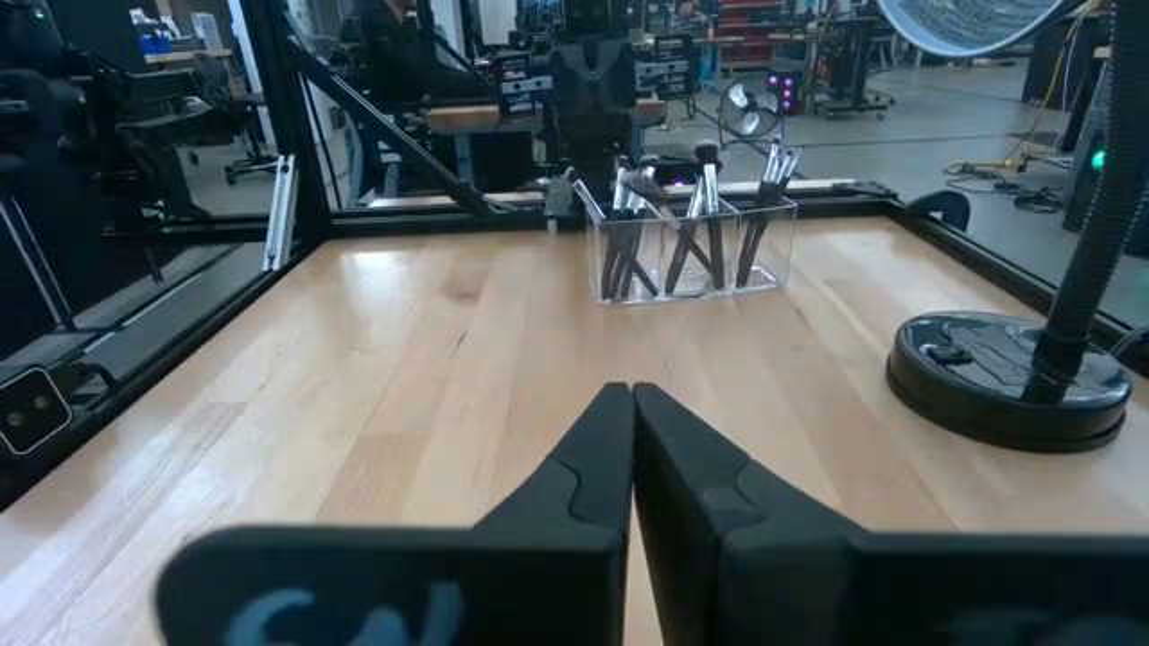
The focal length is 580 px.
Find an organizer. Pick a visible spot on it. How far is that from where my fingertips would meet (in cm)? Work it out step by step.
Where the fingertips would meet: pixel (629, 424), depth ≈ 10.9 cm
Organizer: pixel (649, 266), depth ≈ 53.4 cm
Ahead = object depth − fingertip depth = 53.4 − 10.9 = 42.5 cm
Right of the fingertips ≈ 5.9 cm
Down from the fingertips ≈ -7.2 cm
Distance = √(ahead² + right² + down²) = √(42.5² + 5.9² + (-7.2)²) = 43.5 cm
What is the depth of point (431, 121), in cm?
196.0
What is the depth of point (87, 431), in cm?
38.8
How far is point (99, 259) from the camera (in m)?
2.769
